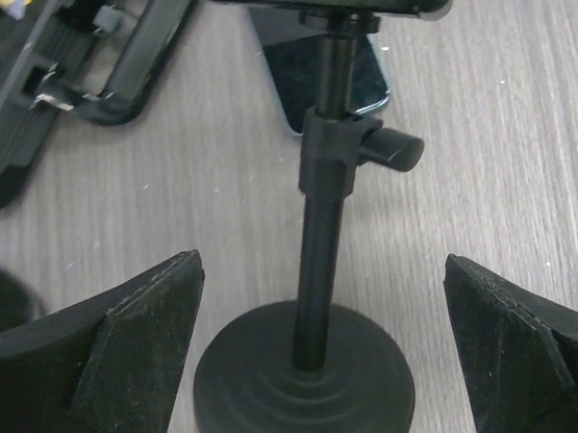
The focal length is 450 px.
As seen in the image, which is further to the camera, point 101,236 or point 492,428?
point 101,236

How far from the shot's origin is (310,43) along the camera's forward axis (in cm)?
29.7

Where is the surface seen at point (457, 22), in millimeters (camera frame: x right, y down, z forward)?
(110, -126, 280)

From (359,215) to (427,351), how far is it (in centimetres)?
9.3

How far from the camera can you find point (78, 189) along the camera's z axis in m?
0.34

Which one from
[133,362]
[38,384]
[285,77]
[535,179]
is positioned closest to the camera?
[38,384]

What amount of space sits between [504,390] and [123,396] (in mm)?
83

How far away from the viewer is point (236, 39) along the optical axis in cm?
31.9

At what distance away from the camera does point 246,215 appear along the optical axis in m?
0.31

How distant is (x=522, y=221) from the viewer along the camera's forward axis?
26.1 centimetres

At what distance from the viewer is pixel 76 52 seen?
1.071ft

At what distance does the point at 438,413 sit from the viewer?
264 millimetres

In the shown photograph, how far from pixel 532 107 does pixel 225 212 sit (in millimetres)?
209

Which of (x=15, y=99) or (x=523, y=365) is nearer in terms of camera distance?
(x=523, y=365)

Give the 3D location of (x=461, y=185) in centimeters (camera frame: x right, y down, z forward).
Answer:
(10.8, -1.9, 27.1)

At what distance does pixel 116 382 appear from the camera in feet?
0.31

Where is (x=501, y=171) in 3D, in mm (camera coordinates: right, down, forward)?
(131, -28, 266)

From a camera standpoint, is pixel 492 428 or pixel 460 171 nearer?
pixel 492 428

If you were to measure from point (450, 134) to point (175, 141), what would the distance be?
0.19 metres

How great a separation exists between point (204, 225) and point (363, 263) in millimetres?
111

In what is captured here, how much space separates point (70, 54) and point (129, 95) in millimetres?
54

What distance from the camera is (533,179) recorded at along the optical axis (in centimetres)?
26.1

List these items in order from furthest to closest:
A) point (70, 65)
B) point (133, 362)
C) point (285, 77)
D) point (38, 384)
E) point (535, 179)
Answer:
point (70, 65) → point (285, 77) → point (535, 179) → point (133, 362) → point (38, 384)
